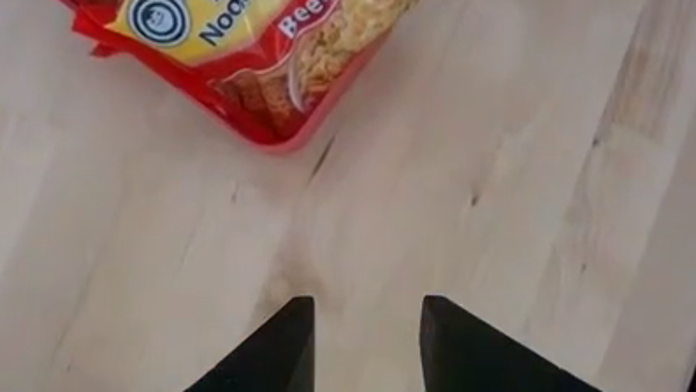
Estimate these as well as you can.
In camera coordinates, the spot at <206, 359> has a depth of 306 millimeters.
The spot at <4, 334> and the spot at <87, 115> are 133 millimeters apart.
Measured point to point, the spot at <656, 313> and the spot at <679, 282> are 22 millimeters apart.
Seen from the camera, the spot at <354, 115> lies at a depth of 325 millimeters.
